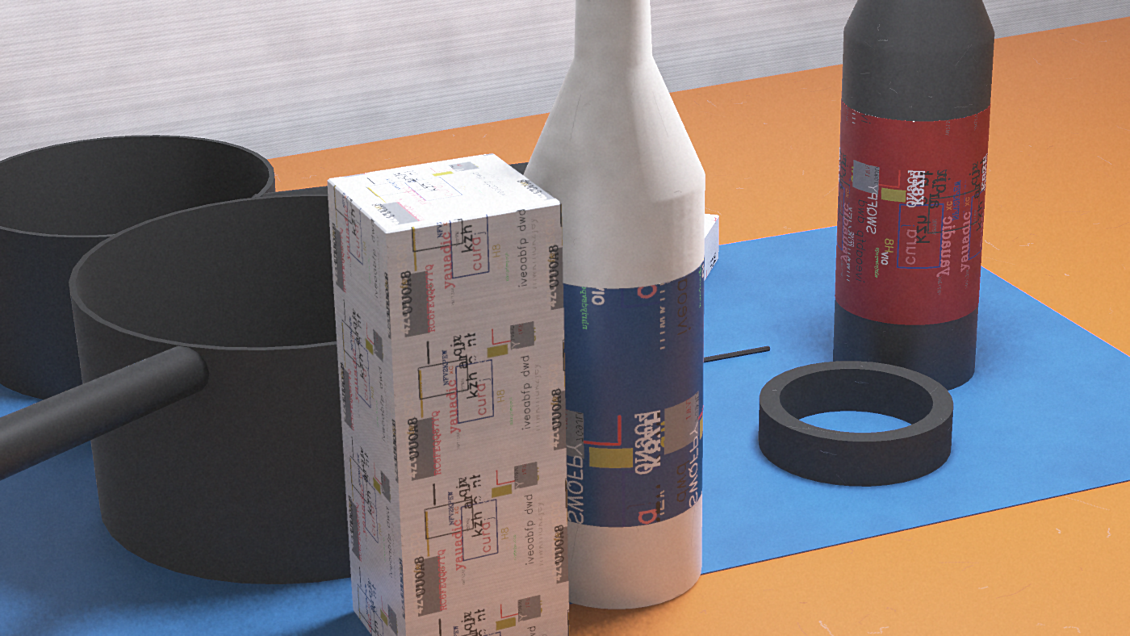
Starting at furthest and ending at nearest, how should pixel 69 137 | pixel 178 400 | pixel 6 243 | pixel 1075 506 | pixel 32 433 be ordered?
pixel 69 137 → pixel 6 243 → pixel 1075 506 → pixel 178 400 → pixel 32 433

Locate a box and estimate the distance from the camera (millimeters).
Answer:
[452, 399], 871 millimeters

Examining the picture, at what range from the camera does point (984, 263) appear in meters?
1.341

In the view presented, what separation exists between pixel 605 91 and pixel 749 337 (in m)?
0.370

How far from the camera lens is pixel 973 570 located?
3.259 feet

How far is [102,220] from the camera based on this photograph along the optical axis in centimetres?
129.9

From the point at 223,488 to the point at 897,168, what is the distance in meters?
0.380

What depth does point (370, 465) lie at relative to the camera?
35.63 inches

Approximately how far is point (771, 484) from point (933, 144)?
0.192 metres

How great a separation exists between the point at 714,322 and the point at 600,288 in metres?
0.360

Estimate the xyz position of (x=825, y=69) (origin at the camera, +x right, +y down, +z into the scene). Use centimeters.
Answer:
(20.3, -19.3, 173.0)

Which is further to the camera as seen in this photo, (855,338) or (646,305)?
(855,338)

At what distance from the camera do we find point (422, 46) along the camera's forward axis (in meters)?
1.652

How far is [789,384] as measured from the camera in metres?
1.125

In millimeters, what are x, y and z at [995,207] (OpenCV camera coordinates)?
(278, -71, 1432)

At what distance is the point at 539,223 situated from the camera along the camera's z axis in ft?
2.820

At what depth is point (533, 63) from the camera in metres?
1.699

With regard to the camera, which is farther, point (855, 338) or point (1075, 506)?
point (855, 338)
